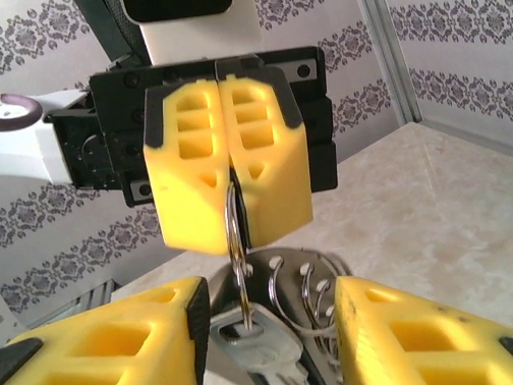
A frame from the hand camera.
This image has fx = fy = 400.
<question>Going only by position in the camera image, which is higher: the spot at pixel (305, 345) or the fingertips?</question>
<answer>the fingertips</answer>
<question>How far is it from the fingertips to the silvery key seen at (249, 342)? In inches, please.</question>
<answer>0.6 in</answer>
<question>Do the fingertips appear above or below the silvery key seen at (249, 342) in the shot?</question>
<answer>above</answer>
